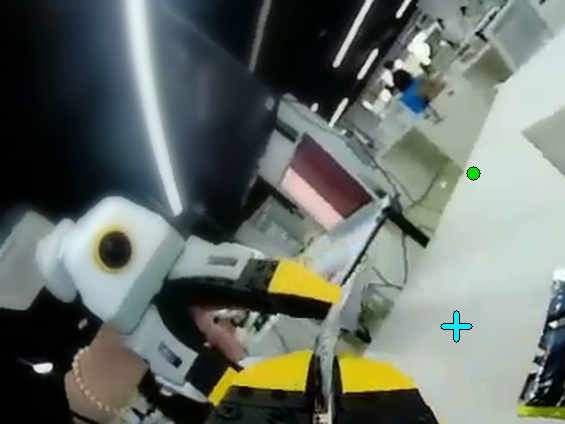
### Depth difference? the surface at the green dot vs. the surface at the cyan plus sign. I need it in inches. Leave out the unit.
12.8

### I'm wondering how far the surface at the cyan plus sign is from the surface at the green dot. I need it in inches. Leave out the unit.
18.6

